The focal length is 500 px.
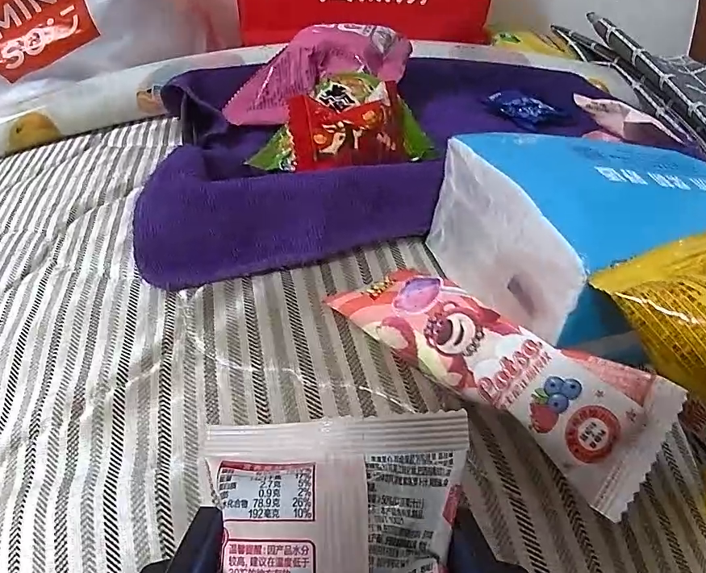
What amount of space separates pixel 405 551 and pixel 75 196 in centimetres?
27.0

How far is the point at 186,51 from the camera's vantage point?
37.6 centimetres

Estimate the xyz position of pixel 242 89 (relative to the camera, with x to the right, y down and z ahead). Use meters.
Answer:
(-0.070, -0.133, 0.304)

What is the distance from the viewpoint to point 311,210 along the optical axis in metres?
0.188

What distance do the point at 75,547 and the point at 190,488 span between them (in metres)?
0.038

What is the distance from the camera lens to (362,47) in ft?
0.930

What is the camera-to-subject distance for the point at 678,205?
14.9cm

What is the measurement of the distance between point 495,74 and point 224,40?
10.83 inches

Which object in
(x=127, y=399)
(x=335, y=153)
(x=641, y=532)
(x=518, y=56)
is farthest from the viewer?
(x=518, y=56)

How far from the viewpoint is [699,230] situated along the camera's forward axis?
0.140 m

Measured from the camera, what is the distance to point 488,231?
0.545ft

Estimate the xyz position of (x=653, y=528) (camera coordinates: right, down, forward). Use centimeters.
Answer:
(9.2, 6.7, 11.6)

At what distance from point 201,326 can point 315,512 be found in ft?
0.335

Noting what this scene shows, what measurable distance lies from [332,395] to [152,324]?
3.03 inches

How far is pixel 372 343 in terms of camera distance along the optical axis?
0.558ft

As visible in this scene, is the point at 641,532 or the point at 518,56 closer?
the point at 641,532

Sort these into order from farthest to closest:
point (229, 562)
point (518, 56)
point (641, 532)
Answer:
point (518, 56)
point (641, 532)
point (229, 562)

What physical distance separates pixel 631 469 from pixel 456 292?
0.245 feet

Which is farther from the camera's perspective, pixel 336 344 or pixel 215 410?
pixel 336 344

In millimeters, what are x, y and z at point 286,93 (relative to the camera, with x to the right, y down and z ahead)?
(-40, -122, 293)

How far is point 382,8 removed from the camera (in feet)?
1.305

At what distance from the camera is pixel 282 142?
0.256 metres

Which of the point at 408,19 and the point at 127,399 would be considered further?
the point at 408,19
